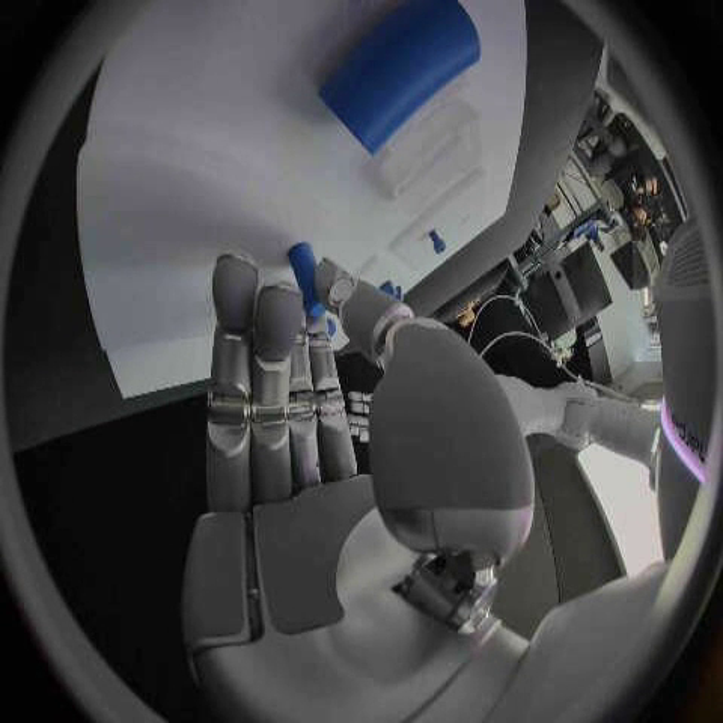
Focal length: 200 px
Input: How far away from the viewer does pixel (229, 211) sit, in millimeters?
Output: 77 millimeters.
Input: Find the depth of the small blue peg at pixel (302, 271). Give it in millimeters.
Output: 115 millimeters.
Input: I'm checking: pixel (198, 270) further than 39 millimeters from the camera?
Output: Yes.
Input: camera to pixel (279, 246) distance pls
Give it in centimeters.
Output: 11.7 centimeters.
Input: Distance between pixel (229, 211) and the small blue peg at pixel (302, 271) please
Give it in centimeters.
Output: 5.0 centimeters.
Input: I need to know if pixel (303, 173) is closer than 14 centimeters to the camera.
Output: Yes.
